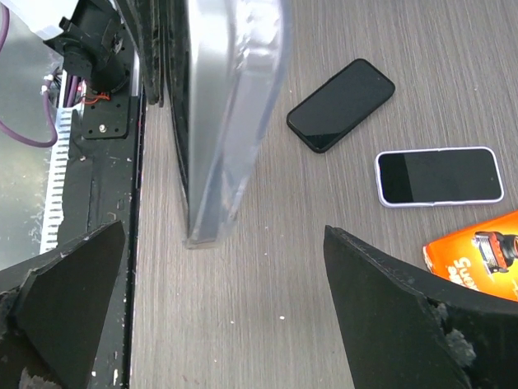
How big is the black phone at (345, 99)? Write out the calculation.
True size ~ 15.4 cm
Endpoints: (299, 138), (380, 71)
Apparent size = sqrt((380 - 299)**2 + (138 - 71)**2) = 105 px
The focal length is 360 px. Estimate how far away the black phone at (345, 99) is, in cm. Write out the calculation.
Depth = focal length * true size / apparent size = 360 * 15.4 / 105 = 52.8 cm
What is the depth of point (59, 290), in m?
0.096
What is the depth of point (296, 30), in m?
0.550
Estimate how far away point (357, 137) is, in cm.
49.4
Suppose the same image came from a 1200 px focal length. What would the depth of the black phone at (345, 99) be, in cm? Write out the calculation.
Depth = focal length * true size / apparent size = 1200 * 15.4 / 105 = 176.0 cm
